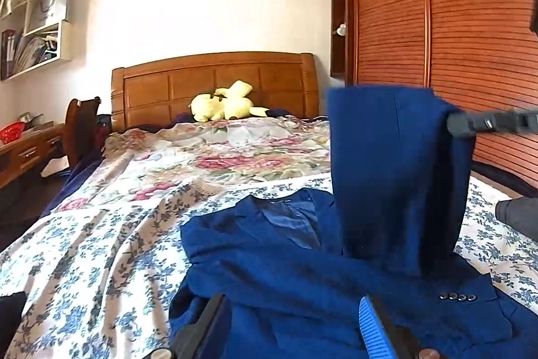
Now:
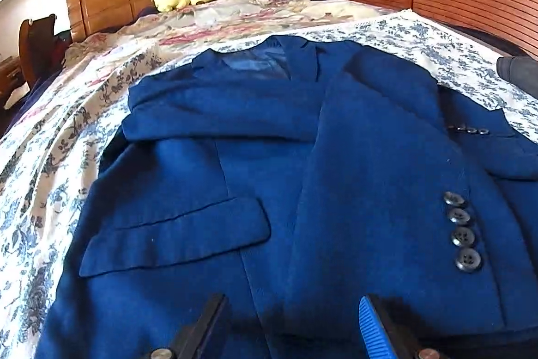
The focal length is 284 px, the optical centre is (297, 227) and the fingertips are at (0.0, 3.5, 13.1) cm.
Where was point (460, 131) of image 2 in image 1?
[452, 300]
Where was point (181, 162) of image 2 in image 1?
[244, 328]
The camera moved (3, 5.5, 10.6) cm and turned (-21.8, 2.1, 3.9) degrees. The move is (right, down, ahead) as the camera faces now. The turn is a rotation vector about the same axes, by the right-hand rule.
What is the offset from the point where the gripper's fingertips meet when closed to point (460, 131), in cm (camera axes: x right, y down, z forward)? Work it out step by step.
In image 1: (452, 300)
Lens distortion: too large to triangulate
Depth by eye ≈ 25.6 cm
Right of the camera ≈ 17.5 cm
Down from the camera ≈ -10.3 cm
From the fingertips = (right, down, depth) − fingertips = (17.5, -10.3, 25.6) − (0.0, 3.5, 13.1) = (17.5, -13.8, 12.5) cm
Is that point where the fingertips would close? no
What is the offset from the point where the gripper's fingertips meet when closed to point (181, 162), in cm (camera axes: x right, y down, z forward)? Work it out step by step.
In image 1: (244, 328)
Lens distortion: too large to triangulate
Depth by eye ≈ 22.5 cm
Right of the camera ≈ -10.0 cm
Down from the camera ≈ -5.5 cm
From the fingertips = (right, down, depth) − fingertips = (-10.0, -5.5, 22.5) − (0.0, 3.5, 13.1) = (-10.0, -9.0, 9.4) cm
Is that point where the fingertips would close? no
